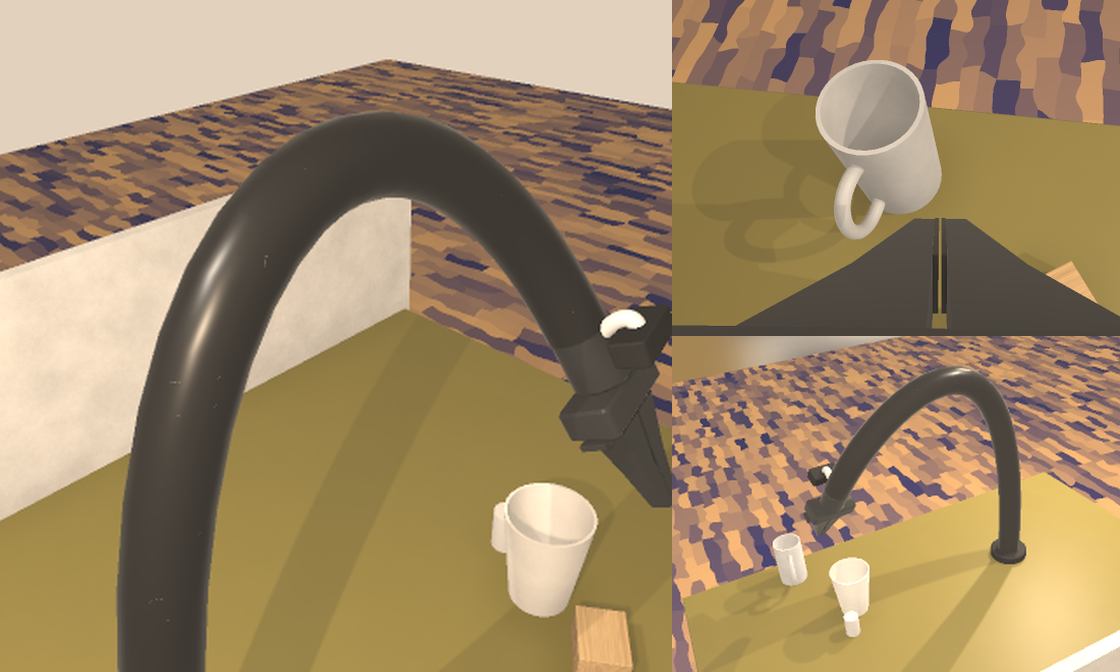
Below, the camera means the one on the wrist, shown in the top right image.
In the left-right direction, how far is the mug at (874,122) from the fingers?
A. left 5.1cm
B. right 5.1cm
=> A. left 5.1cm
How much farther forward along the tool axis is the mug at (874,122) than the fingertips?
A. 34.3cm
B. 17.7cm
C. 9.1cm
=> B. 17.7cm
